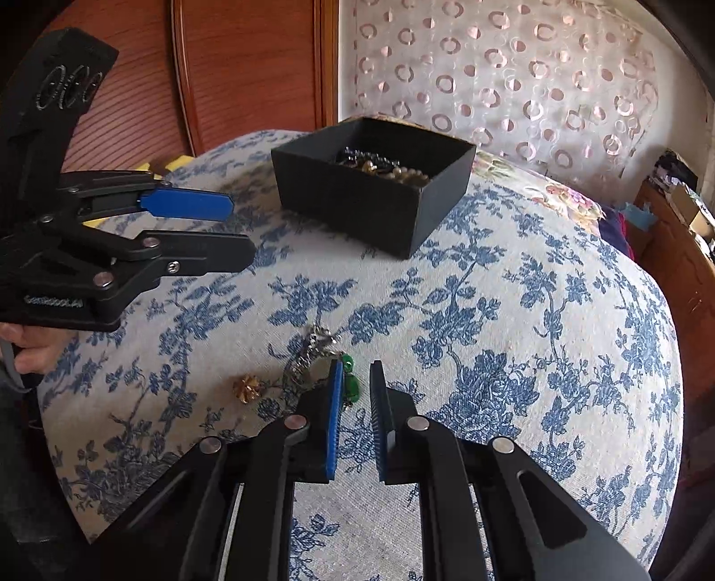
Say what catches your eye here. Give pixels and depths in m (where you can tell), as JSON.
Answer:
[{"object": "silver chain", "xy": [313, 353]}, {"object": "wooden headboard", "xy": [250, 67]}, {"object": "small gold ornament", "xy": [247, 389], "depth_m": 0.128}]

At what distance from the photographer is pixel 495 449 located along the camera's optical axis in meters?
0.061

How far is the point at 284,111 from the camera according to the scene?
3.190 feet

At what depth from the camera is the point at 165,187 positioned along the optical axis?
0.118 m

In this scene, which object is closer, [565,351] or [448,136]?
[565,351]

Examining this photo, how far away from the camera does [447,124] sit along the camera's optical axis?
1.658 meters

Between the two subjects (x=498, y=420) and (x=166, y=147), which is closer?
(x=498, y=420)

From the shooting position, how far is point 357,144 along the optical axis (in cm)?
26.1

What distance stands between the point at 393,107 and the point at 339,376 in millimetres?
2283

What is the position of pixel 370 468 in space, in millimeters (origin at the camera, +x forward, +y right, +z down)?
(106, 6, 74)

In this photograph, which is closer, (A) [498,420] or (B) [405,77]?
(A) [498,420]

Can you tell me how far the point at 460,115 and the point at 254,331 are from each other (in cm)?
210.9

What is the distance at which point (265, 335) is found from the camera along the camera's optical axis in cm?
14.9

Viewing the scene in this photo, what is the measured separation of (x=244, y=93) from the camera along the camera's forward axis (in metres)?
0.753

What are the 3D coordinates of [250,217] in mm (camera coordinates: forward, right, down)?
(222, -93, -73)

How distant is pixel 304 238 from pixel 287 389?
116mm

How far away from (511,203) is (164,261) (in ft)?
0.982

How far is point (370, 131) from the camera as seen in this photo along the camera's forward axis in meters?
0.250
